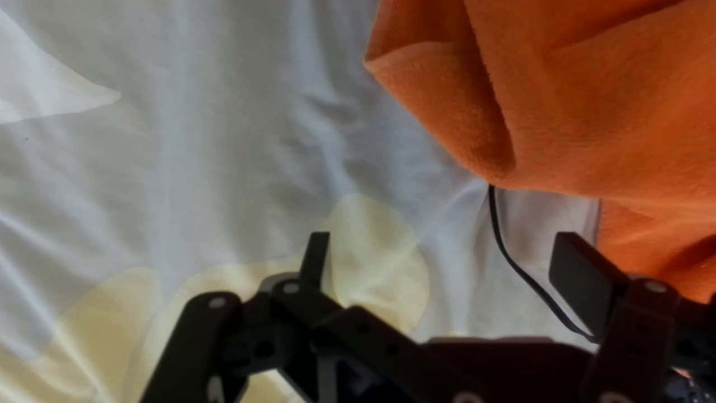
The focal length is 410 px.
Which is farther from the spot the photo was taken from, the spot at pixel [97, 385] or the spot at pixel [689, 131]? the spot at pixel [97, 385]
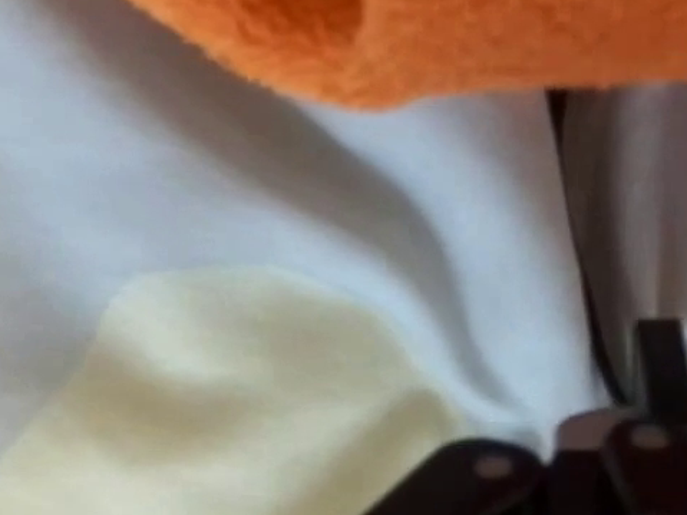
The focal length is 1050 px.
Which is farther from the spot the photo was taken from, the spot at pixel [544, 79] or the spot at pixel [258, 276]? the spot at pixel [258, 276]
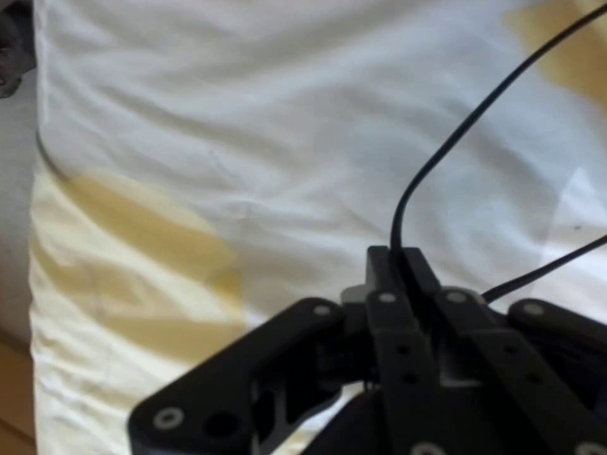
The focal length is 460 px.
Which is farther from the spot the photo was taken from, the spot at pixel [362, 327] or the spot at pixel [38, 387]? the spot at pixel [38, 387]
